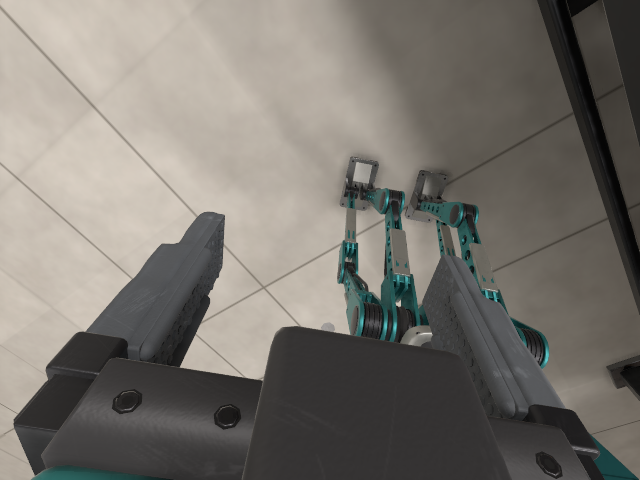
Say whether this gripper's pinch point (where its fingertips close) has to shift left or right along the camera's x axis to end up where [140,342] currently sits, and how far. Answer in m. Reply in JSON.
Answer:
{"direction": "left", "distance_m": 0.048}

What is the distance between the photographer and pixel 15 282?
172.3cm

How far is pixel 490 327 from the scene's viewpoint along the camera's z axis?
11.4cm

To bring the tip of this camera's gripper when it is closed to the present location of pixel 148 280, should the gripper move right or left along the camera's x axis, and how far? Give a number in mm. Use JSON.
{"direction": "left", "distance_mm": 55}

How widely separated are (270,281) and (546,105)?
1309 millimetres

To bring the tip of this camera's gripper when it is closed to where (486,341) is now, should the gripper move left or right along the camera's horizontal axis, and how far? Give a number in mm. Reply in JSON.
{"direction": "right", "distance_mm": 48}

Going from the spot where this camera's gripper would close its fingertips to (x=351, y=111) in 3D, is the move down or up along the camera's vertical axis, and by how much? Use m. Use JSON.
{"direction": "up", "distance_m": 0.476}

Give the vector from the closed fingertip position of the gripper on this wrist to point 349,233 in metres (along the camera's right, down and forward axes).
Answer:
(0.092, -0.030, 0.983)

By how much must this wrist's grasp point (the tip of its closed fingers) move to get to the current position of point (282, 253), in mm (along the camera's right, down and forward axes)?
(-174, 52, 1426)

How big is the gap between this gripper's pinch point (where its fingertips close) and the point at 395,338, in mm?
570

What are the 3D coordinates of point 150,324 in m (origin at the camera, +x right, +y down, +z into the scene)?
(-0.044, 0.022, 0.090)

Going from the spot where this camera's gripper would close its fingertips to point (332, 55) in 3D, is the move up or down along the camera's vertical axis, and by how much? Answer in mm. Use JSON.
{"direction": "up", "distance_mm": 633}

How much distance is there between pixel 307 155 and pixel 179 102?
50.2cm

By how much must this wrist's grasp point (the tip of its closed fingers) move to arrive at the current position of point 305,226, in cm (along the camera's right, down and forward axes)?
(-6.7, -6.8, 135.3)

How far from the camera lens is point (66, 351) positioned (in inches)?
3.04

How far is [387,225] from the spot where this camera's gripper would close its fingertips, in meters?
0.773

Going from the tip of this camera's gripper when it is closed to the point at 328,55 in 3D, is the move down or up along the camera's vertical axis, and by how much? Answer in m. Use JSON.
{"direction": "up", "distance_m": 0.633}

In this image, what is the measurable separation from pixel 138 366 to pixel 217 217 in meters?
0.084

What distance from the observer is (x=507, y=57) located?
1167 millimetres

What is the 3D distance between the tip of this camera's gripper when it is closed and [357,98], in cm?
121.1
